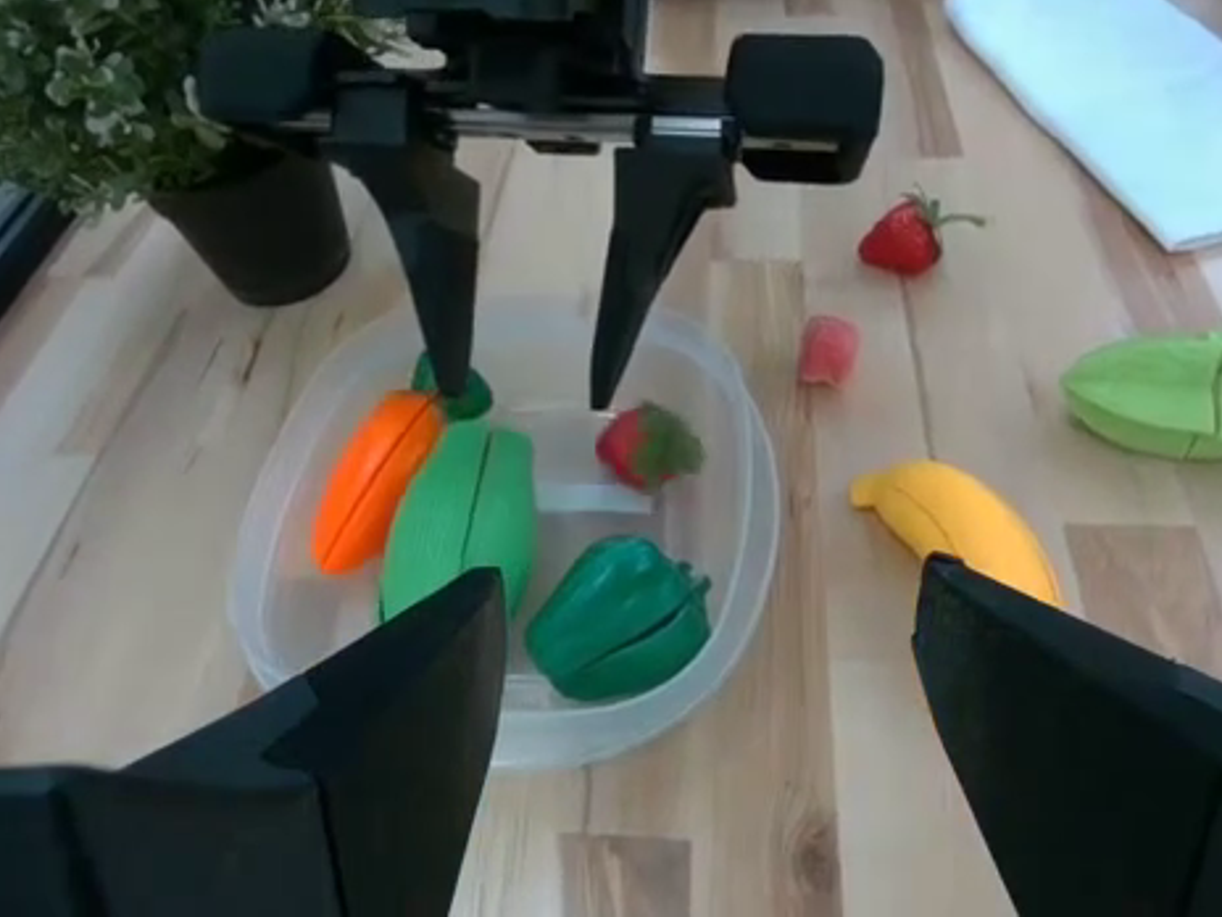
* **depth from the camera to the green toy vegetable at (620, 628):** 25.3 cm.
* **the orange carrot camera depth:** 30.4 cm.
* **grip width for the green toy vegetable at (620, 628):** 4.4 cm.
